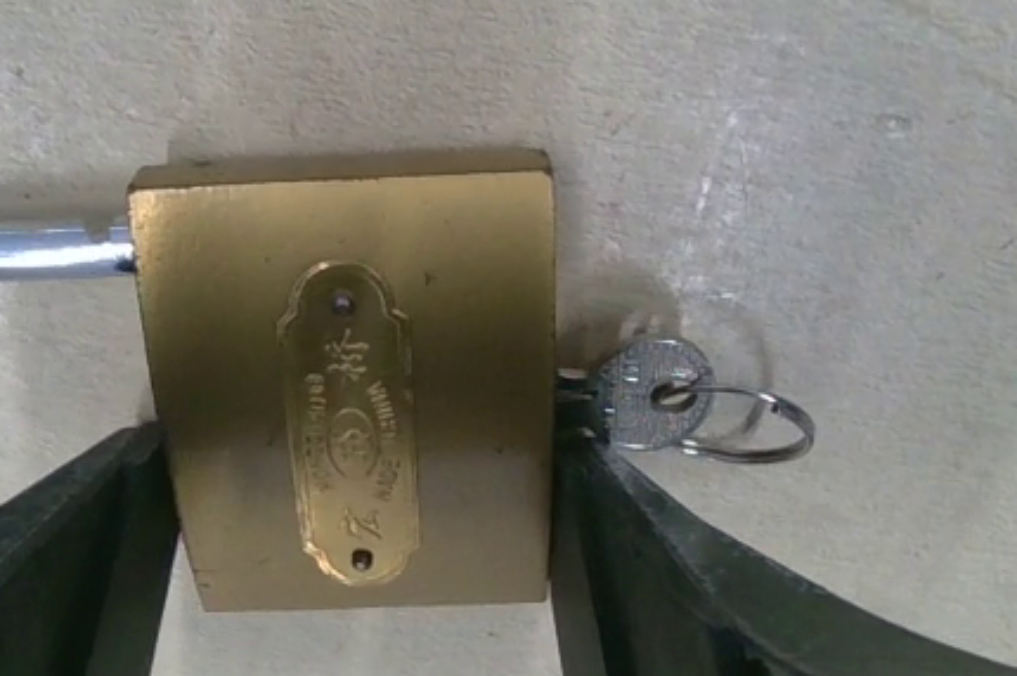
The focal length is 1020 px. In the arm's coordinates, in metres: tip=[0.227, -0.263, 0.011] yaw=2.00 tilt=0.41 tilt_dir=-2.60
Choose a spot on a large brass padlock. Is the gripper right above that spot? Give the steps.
Large brass padlock: at (339, 374)
Going straight down, the gripper lands at: (360, 449)
Gap right in the picture ~ -0.001 m
Gap up in the picture ~ 0.020 m
Picture right, in the arm's axes = (cos(yaw), sin(yaw)) = (cos(2.00), sin(2.00)) = (-0.416, 0.909)
Picture up, in the arm's axes = (-sin(yaw), cos(yaw)) = (-0.909, -0.416)
Move = gap right * picture right + gap up * picture up = -0.001 * (-0.416, 0.909) + 0.020 * (-0.909, -0.416) = (-0.018, -0.009) m
New position = tip + move = (0.227, -0.263) + (-0.018, -0.009) = (0.209, -0.272) m
Length of the move = sqrt((-0.018)**2 + (-0.009)**2) = 0.02012 m
Lined up (within 0.02 m)? 0.02012 >= 0.02, so no
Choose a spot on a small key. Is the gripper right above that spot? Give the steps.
Small key: at (644, 384)
Going straight down, the gripper lands at: (360, 449)
Gap right in the picture ~ 0.041 m
Gap up in the picture ~ 0.009 m
Picture right, in the arm's axes = (cos(yaw), sin(yaw)) = (cos(2.00), sin(2.00)) = (-0.416, 0.909)
Picture up, in the arm's axes = (-sin(yaw), cos(yaw)) = (-0.909, -0.416)
Move = gap right * picture right + gap up * picture up = 0.041 * (-0.416, 0.909) + 0.009 * (-0.909, -0.416) = (-0.025, 0.034) m
New position = tip + move = (0.227, -0.263) + (-0.025, 0.034) = (0.202, -0.229) m
Length of the move = sqrt((-0.025)**2 + 0.034**2) = 0.042 m
Lined up (within 0.02 m)? 0.042 >= 0.02, so no
